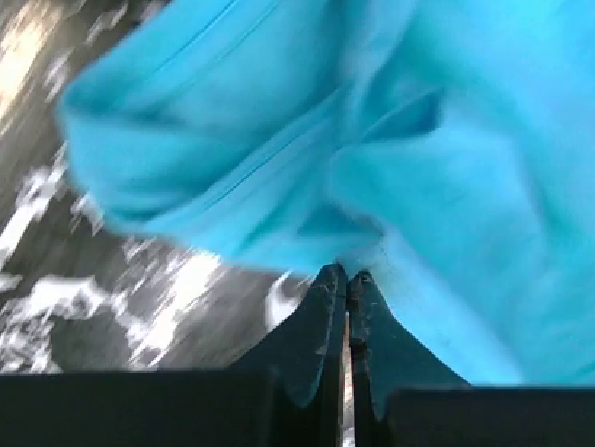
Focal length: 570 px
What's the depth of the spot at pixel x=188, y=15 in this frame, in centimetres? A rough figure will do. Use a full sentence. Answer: The z-distance from the camera to the spot at pixel x=188, y=15 is 18 centimetres.
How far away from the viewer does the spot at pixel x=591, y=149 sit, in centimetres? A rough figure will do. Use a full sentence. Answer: Looking through the camera, the spot at pixel x=591, y=149 is about 21 centimetres away.
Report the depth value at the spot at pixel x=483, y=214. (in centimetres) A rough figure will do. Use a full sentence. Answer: The spot at pixel x=483, y=214 lies at roughly 21 centimetres from the camera.
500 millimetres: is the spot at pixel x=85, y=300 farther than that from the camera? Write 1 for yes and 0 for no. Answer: 0
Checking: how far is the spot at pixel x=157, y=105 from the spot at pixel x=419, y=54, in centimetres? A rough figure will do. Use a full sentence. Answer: The straight-line distance between the spot at pixel x=157, y=105 and the spot at pixel x=419, y=54 is 9 centimetres.
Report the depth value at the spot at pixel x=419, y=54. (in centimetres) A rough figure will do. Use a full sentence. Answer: From the viewpoint of this photo, the spot at pixel x=419, y=54 is 19 centimetres away.
